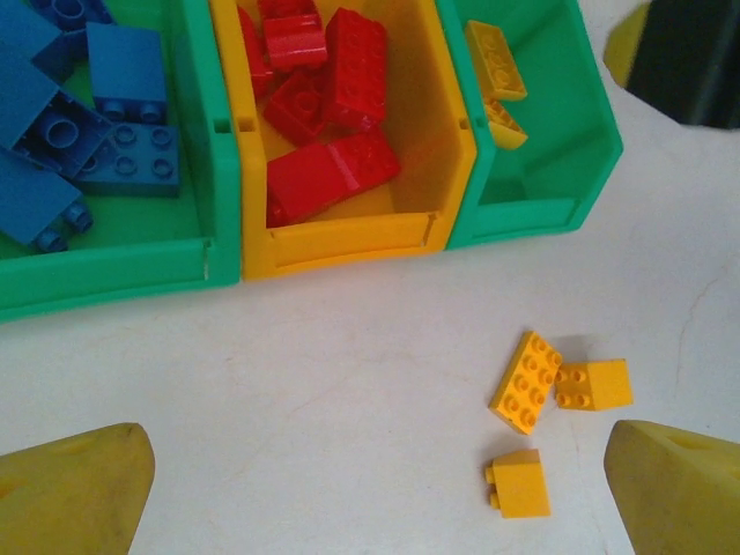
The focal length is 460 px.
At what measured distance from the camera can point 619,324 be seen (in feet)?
1.209

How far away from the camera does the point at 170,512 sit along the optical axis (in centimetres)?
21.4

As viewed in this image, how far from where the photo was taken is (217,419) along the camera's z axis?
0.231 meters

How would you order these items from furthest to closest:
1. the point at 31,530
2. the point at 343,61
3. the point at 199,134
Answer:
the point at 343,61 > the point at 199,134 > the point at 31,530

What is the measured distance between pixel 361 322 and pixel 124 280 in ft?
0.432

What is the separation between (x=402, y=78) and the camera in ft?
0.871

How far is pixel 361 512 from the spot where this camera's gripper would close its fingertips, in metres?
0.184

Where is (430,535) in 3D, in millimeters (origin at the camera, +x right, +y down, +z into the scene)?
(35, 152, 265)

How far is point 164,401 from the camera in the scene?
222 mm

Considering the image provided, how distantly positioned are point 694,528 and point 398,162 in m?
0.240

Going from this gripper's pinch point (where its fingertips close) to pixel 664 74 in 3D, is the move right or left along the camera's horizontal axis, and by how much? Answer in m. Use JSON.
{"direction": "right", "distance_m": 0.121}

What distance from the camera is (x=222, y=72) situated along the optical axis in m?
0.188

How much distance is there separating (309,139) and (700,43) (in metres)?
0.184

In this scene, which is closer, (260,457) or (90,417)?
(90,417)

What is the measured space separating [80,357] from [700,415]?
463mm

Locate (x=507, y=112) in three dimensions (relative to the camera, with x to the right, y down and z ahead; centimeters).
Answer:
(9.7, -11.7, 32.2)

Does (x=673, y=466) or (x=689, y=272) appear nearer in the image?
(x=673, y=466)

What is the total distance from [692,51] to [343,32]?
0.168m

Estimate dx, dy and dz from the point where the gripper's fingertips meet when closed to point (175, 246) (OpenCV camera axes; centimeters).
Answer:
(-8.6, -4.8, 10.1)

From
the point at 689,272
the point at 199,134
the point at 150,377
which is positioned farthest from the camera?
the point at 689,272

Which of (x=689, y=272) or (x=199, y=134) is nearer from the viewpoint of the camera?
(x=199, y=134)

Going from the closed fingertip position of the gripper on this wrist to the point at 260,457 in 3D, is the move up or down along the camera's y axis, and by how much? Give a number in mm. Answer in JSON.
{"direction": "down", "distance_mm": 59}

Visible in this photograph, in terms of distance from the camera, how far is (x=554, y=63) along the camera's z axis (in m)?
0.313

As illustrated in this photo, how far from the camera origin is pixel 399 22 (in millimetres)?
260

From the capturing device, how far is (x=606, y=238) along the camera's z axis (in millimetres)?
383

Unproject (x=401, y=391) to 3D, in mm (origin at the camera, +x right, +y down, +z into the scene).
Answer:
(19, 70, 276)

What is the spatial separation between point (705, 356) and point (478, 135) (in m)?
0.335
